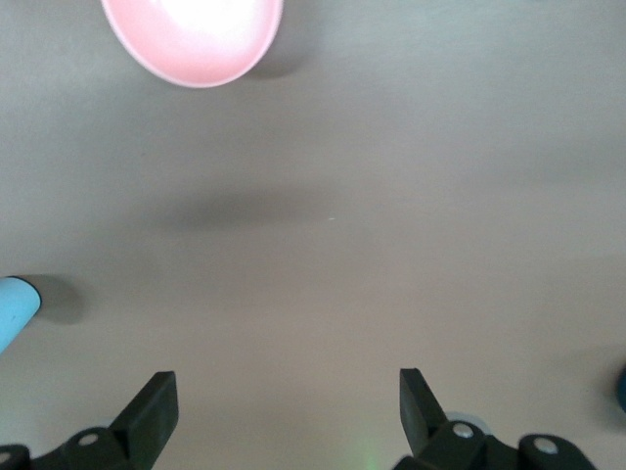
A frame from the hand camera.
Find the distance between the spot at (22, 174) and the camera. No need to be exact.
404 millimetres
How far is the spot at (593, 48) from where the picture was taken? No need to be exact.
324 millimetres
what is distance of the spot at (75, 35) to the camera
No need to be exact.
340 millimetres
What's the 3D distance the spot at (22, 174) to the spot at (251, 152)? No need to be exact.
254 millimetres
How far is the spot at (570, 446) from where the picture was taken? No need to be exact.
95 millimetres
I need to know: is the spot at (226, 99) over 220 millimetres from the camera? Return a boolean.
true
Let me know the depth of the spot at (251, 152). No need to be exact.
381 millimetres
